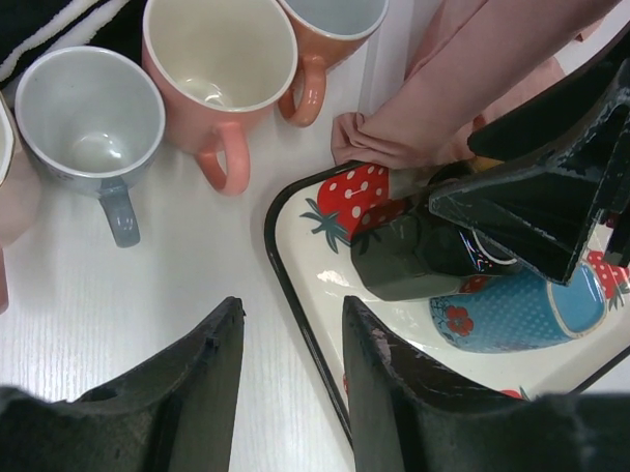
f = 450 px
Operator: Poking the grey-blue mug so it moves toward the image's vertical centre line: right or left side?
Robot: Left.
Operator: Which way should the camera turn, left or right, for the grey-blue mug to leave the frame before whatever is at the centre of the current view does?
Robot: Right.
